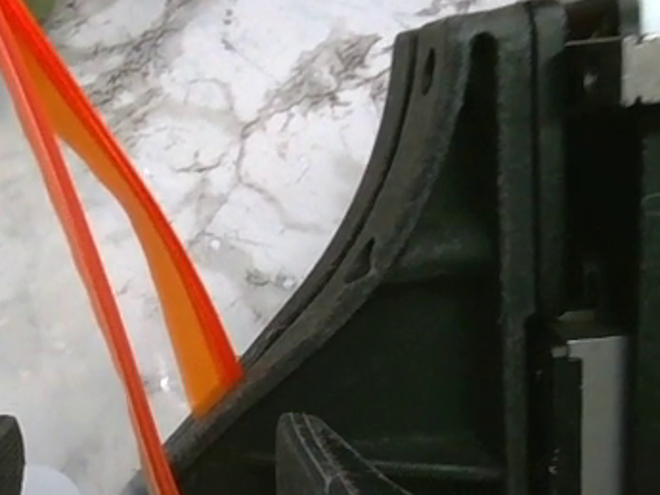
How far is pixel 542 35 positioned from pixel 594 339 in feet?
0.155

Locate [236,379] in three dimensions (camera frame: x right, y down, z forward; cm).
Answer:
(-1.9, 2.6, 16.2)

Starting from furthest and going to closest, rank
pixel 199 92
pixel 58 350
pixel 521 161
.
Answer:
pixel 199 92 > pixel 58 350 > pixel 521 161

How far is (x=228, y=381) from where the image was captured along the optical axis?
162mm

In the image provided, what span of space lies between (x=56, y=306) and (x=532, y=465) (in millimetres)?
294

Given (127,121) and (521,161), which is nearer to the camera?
(521,161)

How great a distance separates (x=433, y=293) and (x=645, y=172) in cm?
3.9

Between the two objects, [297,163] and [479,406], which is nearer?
[479,406]

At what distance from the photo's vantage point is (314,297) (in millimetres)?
166

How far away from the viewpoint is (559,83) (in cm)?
13.7

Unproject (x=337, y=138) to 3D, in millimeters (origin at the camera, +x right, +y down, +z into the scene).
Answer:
(2, -64, 513)

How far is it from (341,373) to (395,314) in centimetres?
1.5

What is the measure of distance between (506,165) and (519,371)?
3.4cm

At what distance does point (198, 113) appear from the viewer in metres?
0.473

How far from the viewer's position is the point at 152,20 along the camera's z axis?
1.593 ft

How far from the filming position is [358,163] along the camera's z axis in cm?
51.2

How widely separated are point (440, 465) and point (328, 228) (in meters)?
0.335

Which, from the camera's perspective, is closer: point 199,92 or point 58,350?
point 58,350

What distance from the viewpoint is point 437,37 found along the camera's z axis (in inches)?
5.57

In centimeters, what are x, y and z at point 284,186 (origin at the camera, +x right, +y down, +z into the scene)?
(-2.8, -3.4, 48.0)

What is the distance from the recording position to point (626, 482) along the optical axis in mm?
141

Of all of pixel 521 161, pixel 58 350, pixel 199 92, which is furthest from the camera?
pixel 199 92

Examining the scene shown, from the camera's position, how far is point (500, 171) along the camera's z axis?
137 mm
